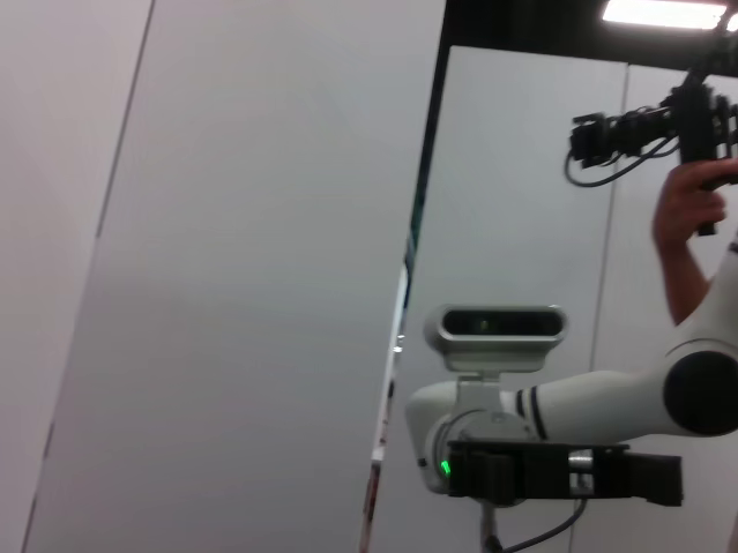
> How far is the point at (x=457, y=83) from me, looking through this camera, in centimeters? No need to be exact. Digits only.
108
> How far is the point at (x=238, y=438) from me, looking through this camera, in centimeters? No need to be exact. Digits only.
84
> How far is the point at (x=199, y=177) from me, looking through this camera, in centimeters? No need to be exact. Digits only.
88
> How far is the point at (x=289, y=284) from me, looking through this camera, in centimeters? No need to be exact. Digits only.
87
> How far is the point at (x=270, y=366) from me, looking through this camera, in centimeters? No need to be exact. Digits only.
85
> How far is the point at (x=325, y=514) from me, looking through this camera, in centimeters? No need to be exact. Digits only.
83
